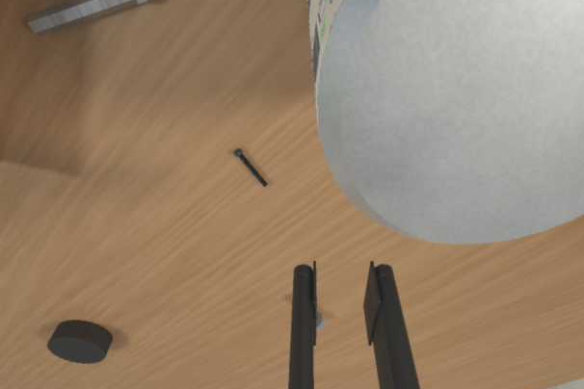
Prompt: In the left-right direction, how far is the bolt @ (x=250, y=167) from the fingers, in cm? Just the number. Use signs: + is left.
Response: +4.3

Prompt: In the left-right direction, how far is the cap @ (x=80, y=342) from the fingers, in cm? Just the number. Positive means left.
Response: +19.6

Prompt: In the left-right direction, how far is the can @ (x=467, y=110) from the fingers, in cm? Just the number. Count left as positive.
Response: -1.7

Prompt: In the left-right direction, how far is the point at (x=140, y=49) from the fingers, in cm? Just the number. Count left as positive.
Response: +8.5

Prompt: In the left-right direction, how far is the point at (x=87, y=350) from the fingers, in cm? Just the number. Count left as positive.
Response: +19.7

Prompt: In the left-right direction, how far is the point at (x=243, y=180) from the fingers, in cm? Just the number. Positive means left.
Response: +4.9

